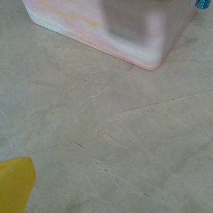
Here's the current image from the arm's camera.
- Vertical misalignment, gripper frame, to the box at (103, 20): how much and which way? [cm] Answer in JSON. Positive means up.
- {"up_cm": 5.5}
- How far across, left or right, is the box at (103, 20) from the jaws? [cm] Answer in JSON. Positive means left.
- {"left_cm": 2.4}
